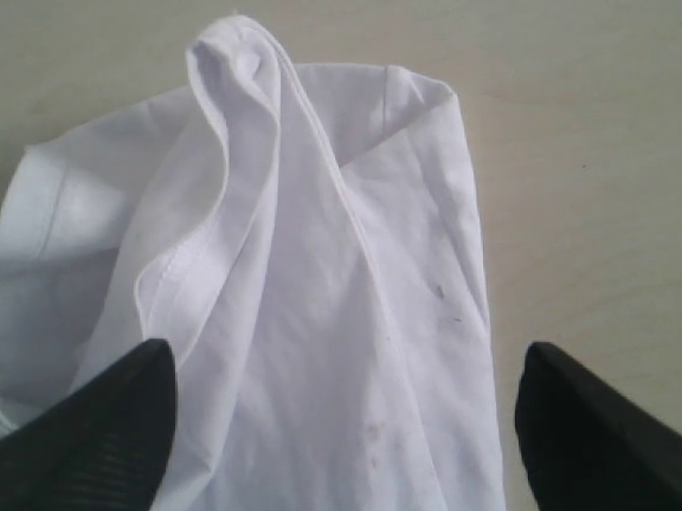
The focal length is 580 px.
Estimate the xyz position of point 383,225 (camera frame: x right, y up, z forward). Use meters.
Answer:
(0.015, 0.011, 0.209)

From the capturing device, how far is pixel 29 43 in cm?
26.3

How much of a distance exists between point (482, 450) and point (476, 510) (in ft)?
0.068

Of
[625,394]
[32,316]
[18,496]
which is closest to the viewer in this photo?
[18,496]

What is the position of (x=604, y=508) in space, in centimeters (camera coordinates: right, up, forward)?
(3.3, -3.2, 7.6)

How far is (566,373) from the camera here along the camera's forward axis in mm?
102

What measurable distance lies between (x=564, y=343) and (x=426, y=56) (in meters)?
0.113

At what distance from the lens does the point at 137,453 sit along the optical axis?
0.287ft

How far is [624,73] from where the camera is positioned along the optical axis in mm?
193

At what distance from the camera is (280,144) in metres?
0.216

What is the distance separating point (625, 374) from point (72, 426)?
175 mm

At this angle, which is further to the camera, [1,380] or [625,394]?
[1,380]

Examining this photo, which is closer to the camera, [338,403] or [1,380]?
[338,403]

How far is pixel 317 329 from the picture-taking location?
8.15 inches

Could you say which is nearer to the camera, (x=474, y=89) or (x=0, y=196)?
(x=474, y=89)

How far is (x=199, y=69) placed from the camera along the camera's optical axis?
0.734 feet

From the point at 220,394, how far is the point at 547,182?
0.457ft

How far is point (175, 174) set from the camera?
223mm

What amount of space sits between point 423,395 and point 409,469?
0.082ft

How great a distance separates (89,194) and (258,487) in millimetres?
123

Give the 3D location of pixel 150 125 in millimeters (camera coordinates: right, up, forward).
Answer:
(-77, 53, 238)

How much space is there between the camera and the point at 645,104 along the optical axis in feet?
0.628

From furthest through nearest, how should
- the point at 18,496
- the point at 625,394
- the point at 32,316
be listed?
1. the point at 32,316
2. the point at 625,394
3. the point at 18,496
